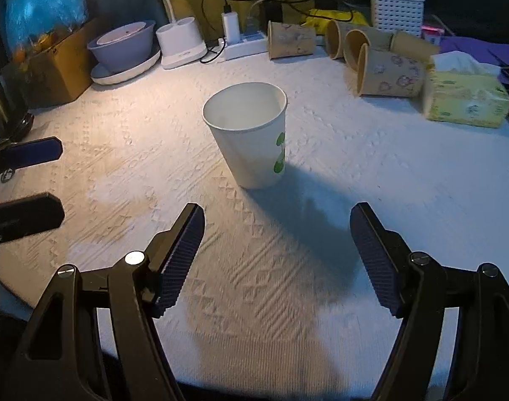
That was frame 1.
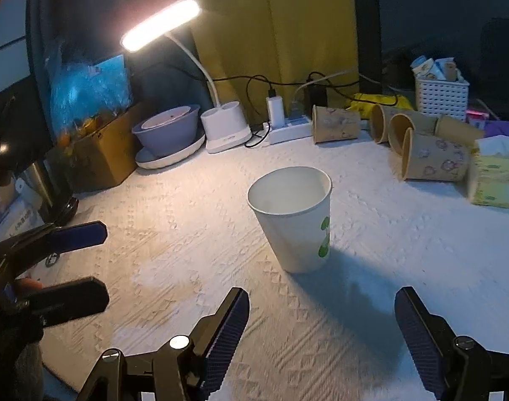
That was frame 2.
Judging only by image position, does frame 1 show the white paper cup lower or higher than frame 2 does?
Higher.
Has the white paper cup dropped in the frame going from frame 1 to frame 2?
Yes.
